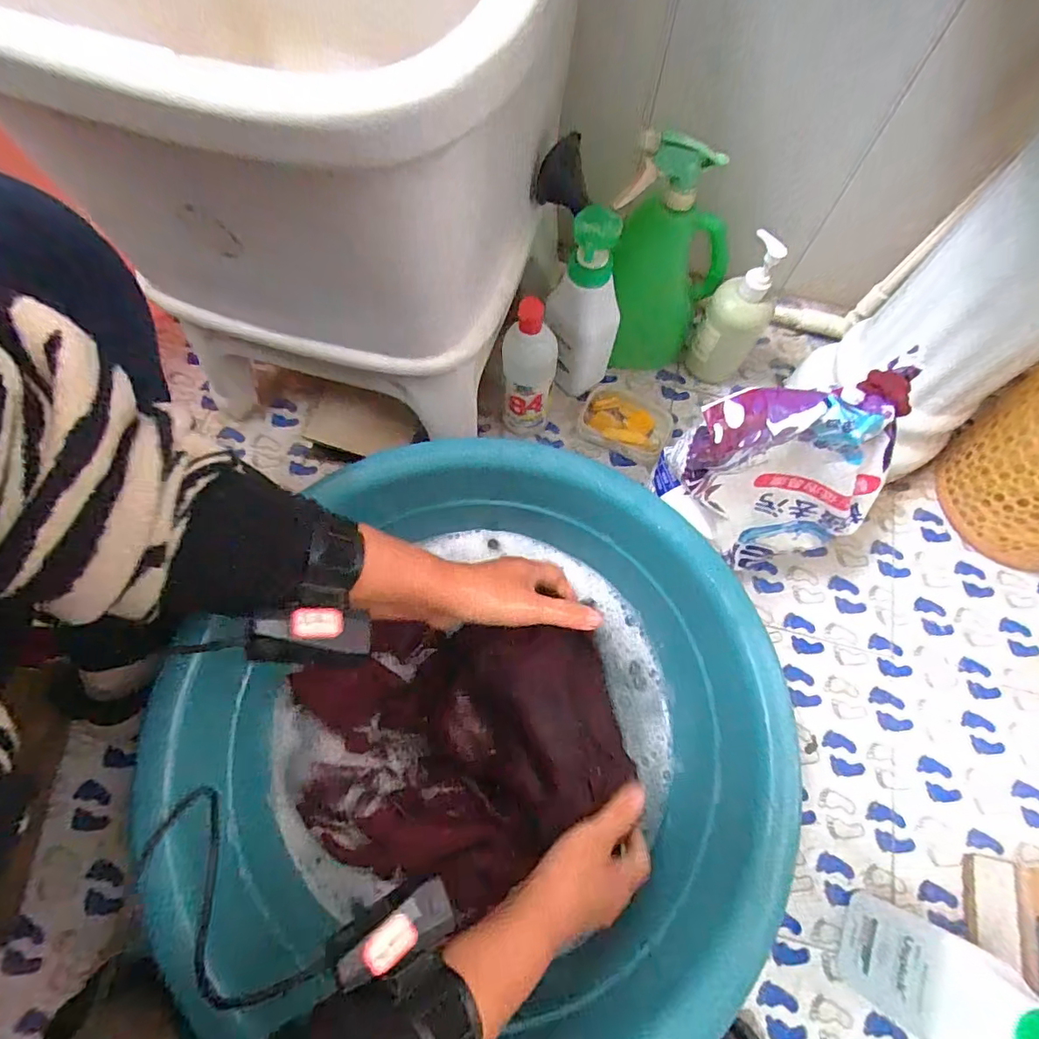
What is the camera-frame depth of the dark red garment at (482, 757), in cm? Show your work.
Opposite edges: (310, 775), (637, 775)
Physical size parallel to the image plane: about 29.0 cm
Size in the image = 637 - 310 = 327 px
Focal length: about 530 px
Depth = focal length * physical size / size in the image = 530 * 29.0 / 327 = 47.0 cm
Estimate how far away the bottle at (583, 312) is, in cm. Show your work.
Opposite edges: (585, 207), (579, 398)
Physical size parallel to the image plane: about 21.7 cm
Size in the image = sqrt((585 - 579)^2 + (398 - 207)^2) = 191 px
Depth = focal length * physical size / size in the image = 530 * 21.7 / 191 = 60.2 cm
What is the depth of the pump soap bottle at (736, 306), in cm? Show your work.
Opposite edges: (784, 244), (694, 378)
Physical size parallel to the image plane: about 19.7 cm
Size in the image = sqrt((784 - 694)^2 + (378 - 244)^2) = 161 px
Depth = focal length * physical size / size in the image = 530 * 19.7 / 161 = 64.9 cm
